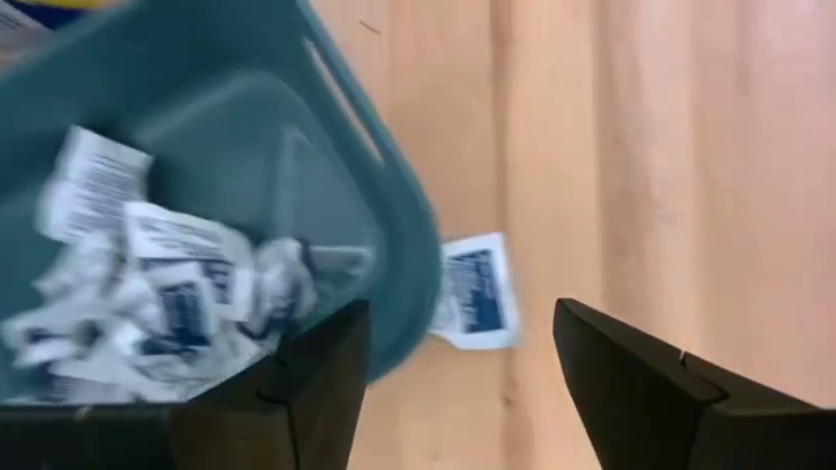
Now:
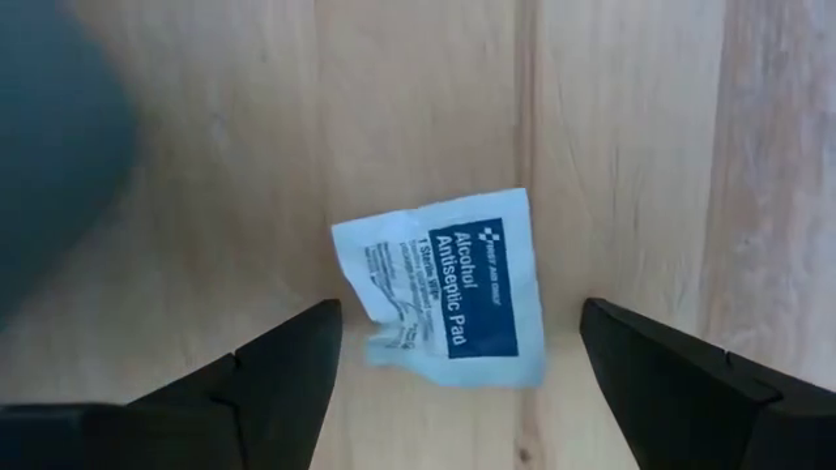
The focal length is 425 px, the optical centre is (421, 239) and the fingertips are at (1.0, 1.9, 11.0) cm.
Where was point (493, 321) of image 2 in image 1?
[487, 309]
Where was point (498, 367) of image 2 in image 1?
[491, 337]
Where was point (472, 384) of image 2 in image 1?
[476, 349]
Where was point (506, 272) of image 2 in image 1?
[493, 279]
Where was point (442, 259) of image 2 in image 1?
[458, 273]
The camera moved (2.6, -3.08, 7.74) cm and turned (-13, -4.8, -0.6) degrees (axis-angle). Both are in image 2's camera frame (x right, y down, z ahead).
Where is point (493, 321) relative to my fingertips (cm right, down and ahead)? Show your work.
Match in image 1: (487, 309)
Lens distortion: small
Corrected for the turn = (487, 309) rotated by (13, 4.8, 0.6) degrees = (523, 213)
Parallax in y = 213 - 321 = -108 px
Pixels from centre = 213 - 239 = -26 px
Depth = (focal length × move down - pixels from centre × move ahead) / parallax = (425 × (-3.08) - (-26) × 7.74) / (-108) = (-1309 - (-201.24)) / (-108) = -1107.76 / (-108) = 10.3 cm
Right of the camera = (x - centre x) × depth / focal length = (493 - 421) × 10.3 / 425 = 1.7 cm
Down from the camera = (y - centre y) × depth / focal length = (321 - 239) × 10.3 / 425 = 2.0 cm
From the fingertips = (right, down, depth) - fingertips = (1.7, 2.0, 10.3) - (1.0, 1.9, 11.0) = (0.7, 0.1, -0.7) cm
Would the fingertips close on that exact spot? yes
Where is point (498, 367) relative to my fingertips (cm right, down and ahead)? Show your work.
Match in image 1: (491, 337)
Lens distortion: small
Corrected for the turn = (491, 337) rotated by (13, 4.8, 0.6) degrees = (525, 241)
Parallax in y = 241 - 367 = -126 px
Pixels from centre = 241 - 239 = 2 px
Depth = (focal length × move down - pixels from centre × move ahead) / parallax = (425 × (-3.08) - 2 × 7.74) / (-126) = (-1309 - 15.48) / (-126) = -1324.48 / (-126) = 10.5 cm
Right of the camera = (x - centre x) × depth / focal length = (498 - 421) × 10.5 / 425 = 1.9 cm
Down from the camera = (y - centre y) × depth / focal length = (367 - 239) × 10.5 / 425 = 3.2 cm
From the fingertips = (right, down, depth) - fingertips = (1.9, 3.2, 10.5) - (1.0, 1.9, 11.0) = (0.9, 1.3, -0.5) cm
Would the fingertips close on that exact spot? maybe
